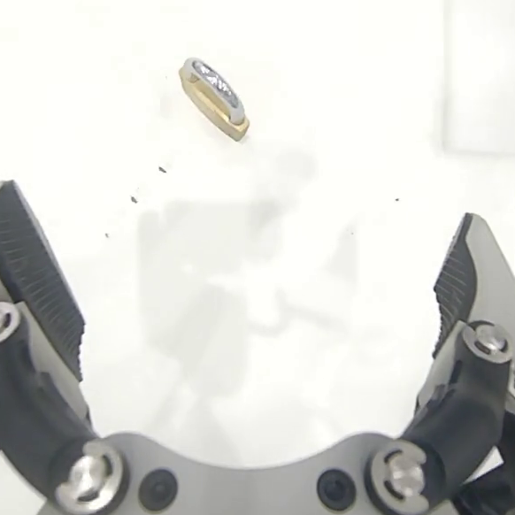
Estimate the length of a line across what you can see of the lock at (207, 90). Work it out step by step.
Actual span: about 5.0 cm
Edge pixels: (182, 65), (247, 130)
Span in the image = sqrt((247 - 182)^2 + (130 - 65)^2) = 92 px
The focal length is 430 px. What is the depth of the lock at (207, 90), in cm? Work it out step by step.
Depth = focal length * actual span / span in the image = 430 * 5.0 / 92 = 23.4 cm
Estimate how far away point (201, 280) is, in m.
0.252
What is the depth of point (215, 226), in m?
0.254
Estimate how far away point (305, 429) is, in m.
0.256
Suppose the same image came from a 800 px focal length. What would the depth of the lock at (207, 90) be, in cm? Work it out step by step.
Depth = focal length * actual span / span in the image = 800 * 5.0 / 92 = 43.5 cm
